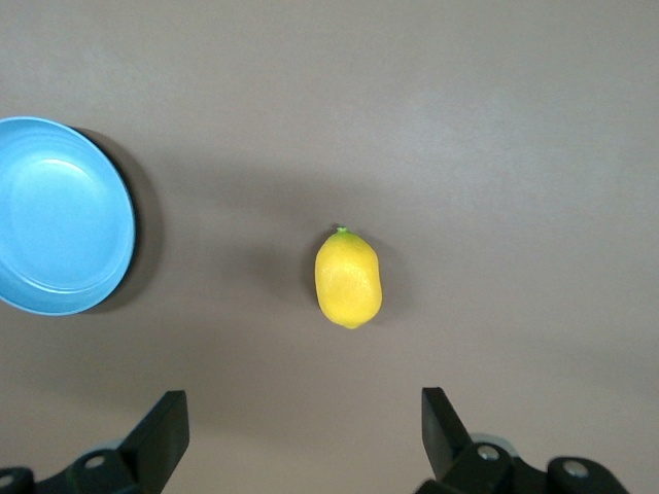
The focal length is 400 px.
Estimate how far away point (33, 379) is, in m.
0.46
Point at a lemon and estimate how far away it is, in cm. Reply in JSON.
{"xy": [349, 279], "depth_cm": 33.0}
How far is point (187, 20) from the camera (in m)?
0.36
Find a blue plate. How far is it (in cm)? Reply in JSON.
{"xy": [57, 214], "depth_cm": 40.4}
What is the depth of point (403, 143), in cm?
36.4
